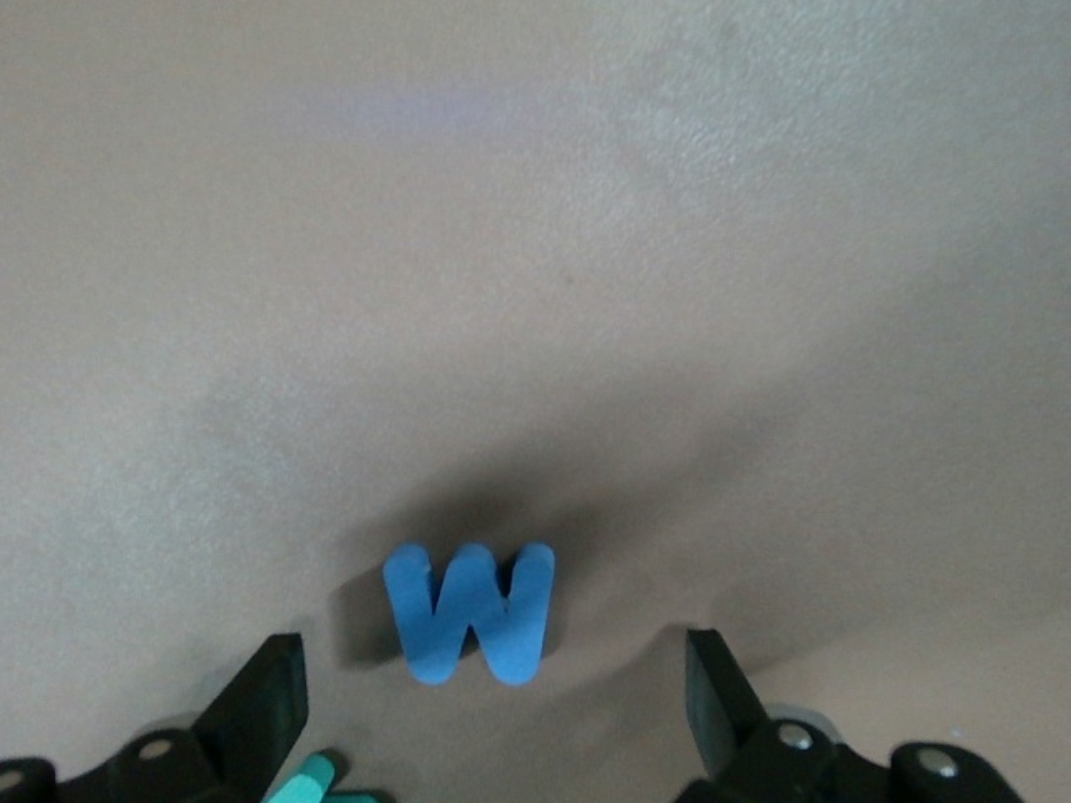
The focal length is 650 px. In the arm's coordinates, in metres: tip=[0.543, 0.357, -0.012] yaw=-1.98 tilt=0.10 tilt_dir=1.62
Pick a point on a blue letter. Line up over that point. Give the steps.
Blue letter: pixel (432, 626)
Where the gripper would land: (496, 639)
Gap right in the image ≈ -0.012 m
Gap up in the image ≈ 0.012 m
Image right, in the arm's axes = (cos(yaw), sin(yaw)) = (cos(-1.98), sin(-1.98)) = (-0.398, -0.917)
Image up, in the arm's axes = (-sin(yaw), cos(yaw)) = (0.917, -0.398)
Move = gap right × image right + gap up × image up = -0.012 × (-0.398, -0.917) + 0.012 × (0.917, -0.398) = (0.016, 0.006) m
Target = tip + move = (0.543, 0.357) + (0.016, 0.006) = (0.559, 0.363) m
Length of the move = √(0.016² + 0.006²) = 0.017 m
Lined up before the move (within 0.02 m)? 0.017 < 0.02, so yes
